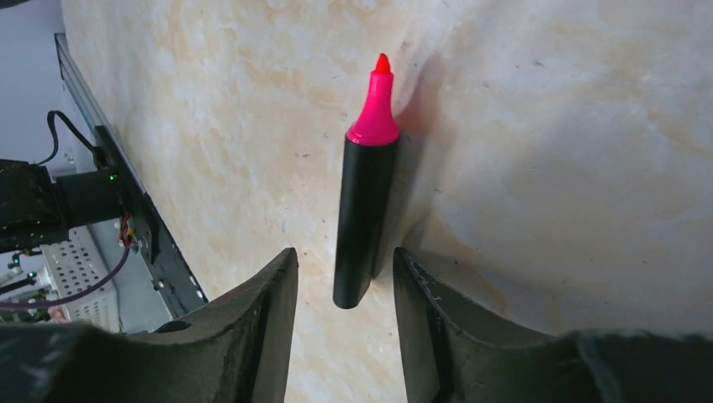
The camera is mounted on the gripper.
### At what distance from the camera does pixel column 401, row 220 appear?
About 146 millimeters

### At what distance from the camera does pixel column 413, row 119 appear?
About 130 millimeters

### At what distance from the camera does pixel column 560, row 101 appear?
About 95 millimeters

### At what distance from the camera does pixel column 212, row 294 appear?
About 337 millimeters

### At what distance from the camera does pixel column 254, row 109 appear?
About 204 millimeters

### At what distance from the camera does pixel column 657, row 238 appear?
About 88 millimeters

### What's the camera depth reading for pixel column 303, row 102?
About 172 millimeters

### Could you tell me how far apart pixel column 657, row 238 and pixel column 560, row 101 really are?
About 41 millimeters

